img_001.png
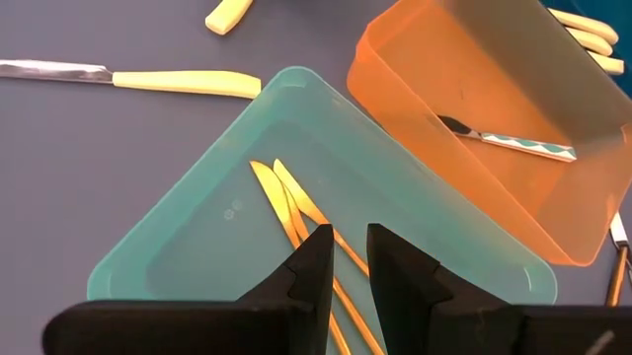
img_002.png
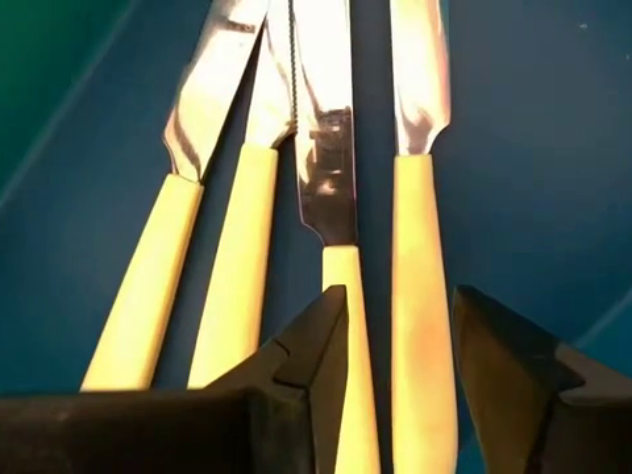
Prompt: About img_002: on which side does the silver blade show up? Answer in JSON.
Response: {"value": "right"}

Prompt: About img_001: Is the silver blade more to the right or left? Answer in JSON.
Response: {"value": "left"}

